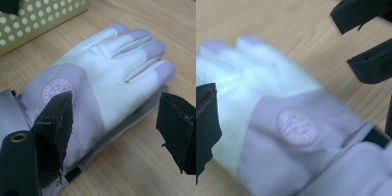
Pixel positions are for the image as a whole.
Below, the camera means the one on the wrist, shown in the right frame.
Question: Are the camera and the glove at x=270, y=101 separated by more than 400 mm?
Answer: No.

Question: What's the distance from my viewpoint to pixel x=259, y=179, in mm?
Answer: I'd estimate 148 mm.

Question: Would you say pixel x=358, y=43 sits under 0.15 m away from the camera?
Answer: No.

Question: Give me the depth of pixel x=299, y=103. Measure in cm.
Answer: About 17.6 cm.

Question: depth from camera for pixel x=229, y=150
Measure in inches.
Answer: Its depth is about 6.0 in.

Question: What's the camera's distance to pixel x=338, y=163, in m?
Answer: Pixel x=338, y=163 sits about 0.148 m away.

